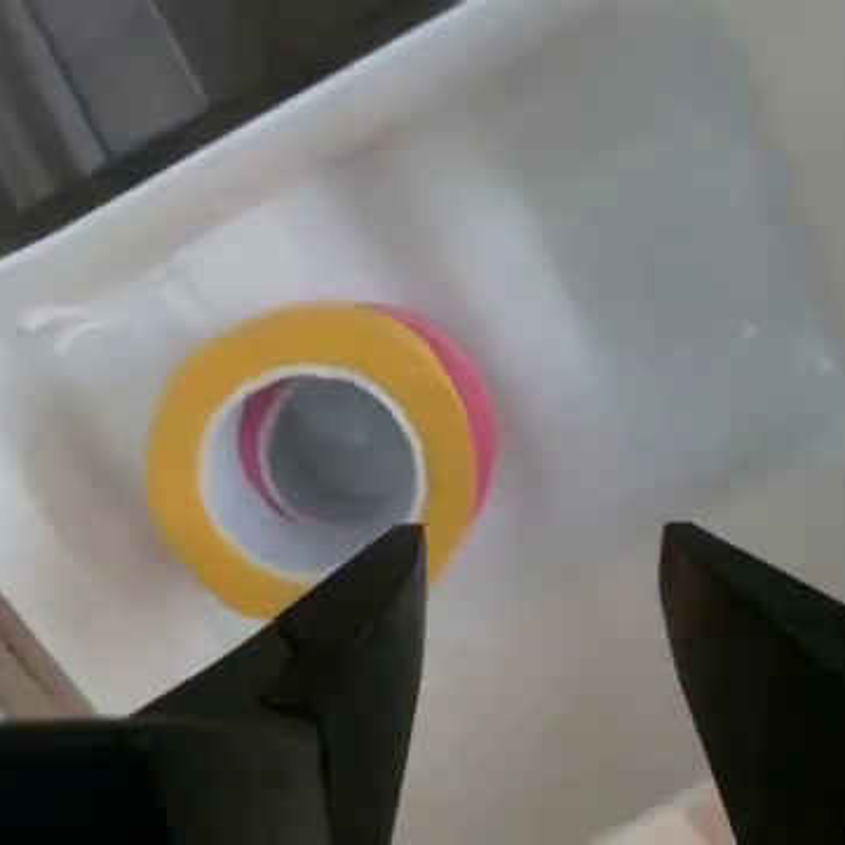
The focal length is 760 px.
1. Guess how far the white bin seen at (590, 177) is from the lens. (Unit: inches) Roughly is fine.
7 inches.
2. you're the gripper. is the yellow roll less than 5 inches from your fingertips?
Yes.
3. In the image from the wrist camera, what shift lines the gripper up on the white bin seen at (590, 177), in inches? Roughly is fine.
Right 1 inch, up 2 inches.
